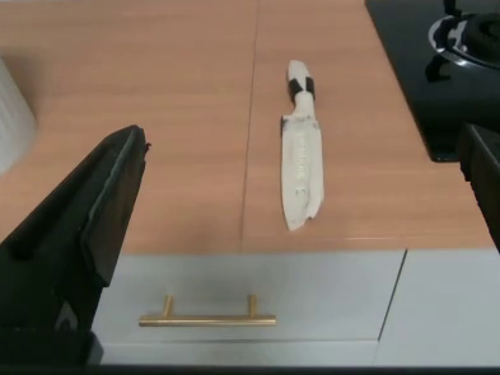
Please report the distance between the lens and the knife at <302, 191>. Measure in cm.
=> 35cm
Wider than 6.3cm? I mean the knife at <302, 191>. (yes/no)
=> no
